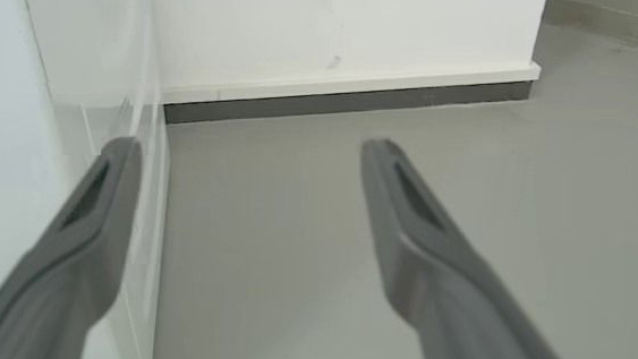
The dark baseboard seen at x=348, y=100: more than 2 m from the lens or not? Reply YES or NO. NO.
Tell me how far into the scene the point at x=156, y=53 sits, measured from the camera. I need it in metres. 0.868 m.
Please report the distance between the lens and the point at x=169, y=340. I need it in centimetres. 68.7 cm.
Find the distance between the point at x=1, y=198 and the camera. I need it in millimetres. 344 mm.
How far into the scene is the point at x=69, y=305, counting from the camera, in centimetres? 7.6 cm.
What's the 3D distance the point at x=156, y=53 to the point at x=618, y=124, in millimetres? 827 mm.
